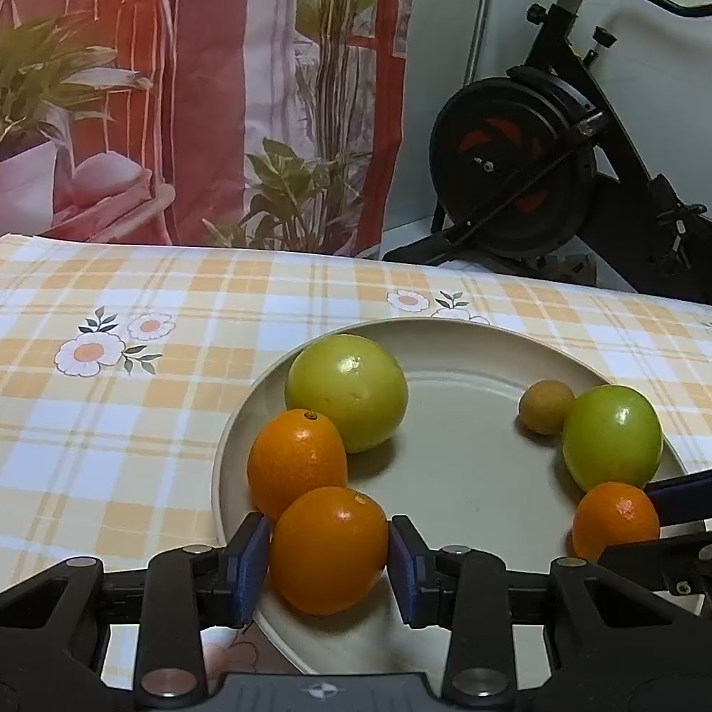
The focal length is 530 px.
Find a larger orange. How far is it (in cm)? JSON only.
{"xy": [298, 454], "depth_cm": 17.0}
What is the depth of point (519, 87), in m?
1.036
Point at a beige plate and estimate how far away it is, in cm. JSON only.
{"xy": [459, 466], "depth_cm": 21.9}
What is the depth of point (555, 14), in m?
0.879
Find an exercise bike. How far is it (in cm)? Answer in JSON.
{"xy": [518, 179], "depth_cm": 116.1}
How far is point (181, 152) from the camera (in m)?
0.538
